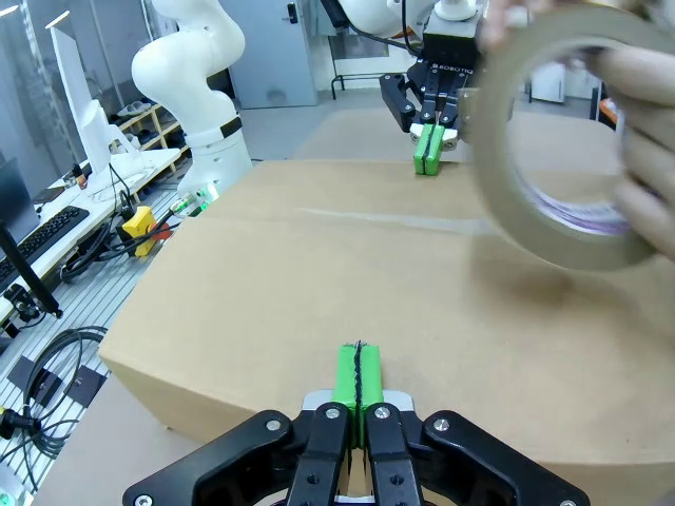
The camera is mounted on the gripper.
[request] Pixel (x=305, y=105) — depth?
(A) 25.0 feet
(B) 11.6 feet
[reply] B
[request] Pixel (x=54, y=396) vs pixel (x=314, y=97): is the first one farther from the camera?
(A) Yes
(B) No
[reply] B
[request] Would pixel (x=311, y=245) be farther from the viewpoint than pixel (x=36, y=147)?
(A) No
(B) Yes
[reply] A
